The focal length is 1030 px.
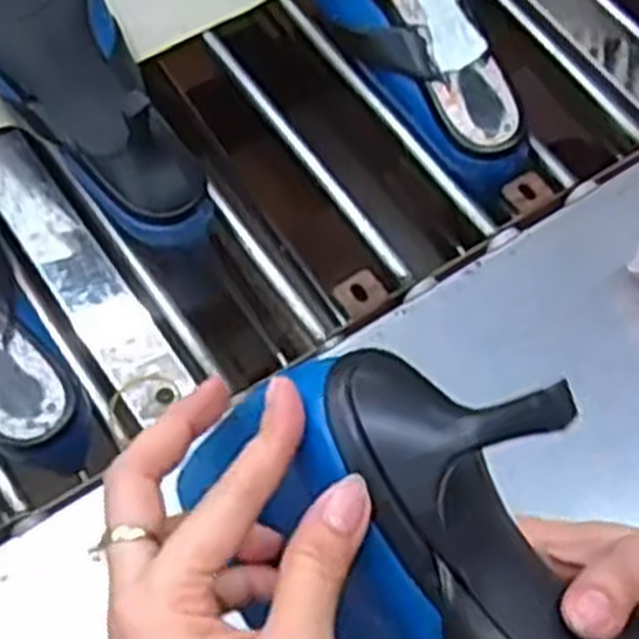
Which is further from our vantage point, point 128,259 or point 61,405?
point 128,259

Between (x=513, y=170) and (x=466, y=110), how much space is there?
5.1 cm

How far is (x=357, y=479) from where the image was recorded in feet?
1.038

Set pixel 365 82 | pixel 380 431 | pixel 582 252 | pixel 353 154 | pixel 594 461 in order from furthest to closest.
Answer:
1. pixel 353 154
2. pixel 365 82
3. pixel 582 252
4. pixel 594 461
5. pixel 380 431

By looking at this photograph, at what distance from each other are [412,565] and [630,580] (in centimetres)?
7.5

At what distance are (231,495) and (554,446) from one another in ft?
0.983

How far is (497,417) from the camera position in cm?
31.2

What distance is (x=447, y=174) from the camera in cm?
67.6

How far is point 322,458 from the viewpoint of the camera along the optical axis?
32.6 cm

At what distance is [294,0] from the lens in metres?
0.752

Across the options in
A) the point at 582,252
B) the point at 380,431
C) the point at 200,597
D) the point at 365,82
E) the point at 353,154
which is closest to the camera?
the point at 200,597

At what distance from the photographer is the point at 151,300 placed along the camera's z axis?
0.633m

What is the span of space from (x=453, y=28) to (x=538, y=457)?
0.287 meters

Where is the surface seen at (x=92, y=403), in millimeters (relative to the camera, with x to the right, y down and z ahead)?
(-130, 49, 596)

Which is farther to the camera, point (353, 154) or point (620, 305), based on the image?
point (353, 154)

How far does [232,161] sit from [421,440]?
0.733 m

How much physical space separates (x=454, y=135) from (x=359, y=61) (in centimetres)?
9.8

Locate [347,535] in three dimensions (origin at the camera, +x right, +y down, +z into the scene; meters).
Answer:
(0.009, 0.066, 0.307)

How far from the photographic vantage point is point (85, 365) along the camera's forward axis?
0.609 m

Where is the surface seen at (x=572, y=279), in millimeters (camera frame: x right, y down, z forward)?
(147, -23, 594)

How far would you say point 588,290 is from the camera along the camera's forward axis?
1.950ft

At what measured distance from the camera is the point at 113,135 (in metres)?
0.641
